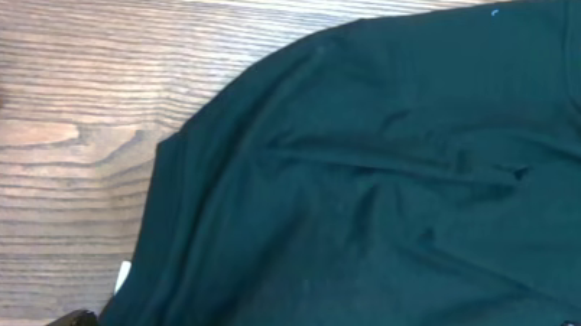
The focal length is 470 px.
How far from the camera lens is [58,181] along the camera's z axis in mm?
308

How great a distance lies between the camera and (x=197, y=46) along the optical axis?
0.32 m

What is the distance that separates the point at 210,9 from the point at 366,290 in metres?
0.22

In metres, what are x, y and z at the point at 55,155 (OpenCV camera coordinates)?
(-0.148, -0.005, 0.309)

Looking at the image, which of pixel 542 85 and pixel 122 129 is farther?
pixel 542 85

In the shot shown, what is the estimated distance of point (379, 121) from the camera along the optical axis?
0.33 m

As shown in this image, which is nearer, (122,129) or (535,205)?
(122,129)

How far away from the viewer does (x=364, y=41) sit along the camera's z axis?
0.33 meters

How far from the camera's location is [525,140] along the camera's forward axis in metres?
0.34

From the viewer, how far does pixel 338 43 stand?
1.084 ft

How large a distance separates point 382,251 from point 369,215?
27 mm

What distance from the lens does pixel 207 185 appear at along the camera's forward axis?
1.021ft

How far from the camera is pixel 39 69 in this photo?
312 mm

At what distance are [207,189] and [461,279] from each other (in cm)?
19.0

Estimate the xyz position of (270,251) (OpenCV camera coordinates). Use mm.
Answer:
(-12, 59, 315)

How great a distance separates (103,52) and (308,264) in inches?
7.65

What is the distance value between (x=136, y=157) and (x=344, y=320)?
17.6 cm

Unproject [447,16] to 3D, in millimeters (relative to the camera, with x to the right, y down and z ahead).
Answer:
(118, -110, 344)

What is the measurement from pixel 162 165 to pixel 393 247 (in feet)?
0.55

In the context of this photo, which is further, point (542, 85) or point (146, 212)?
point (542, 85)

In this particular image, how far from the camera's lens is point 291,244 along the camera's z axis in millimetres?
317
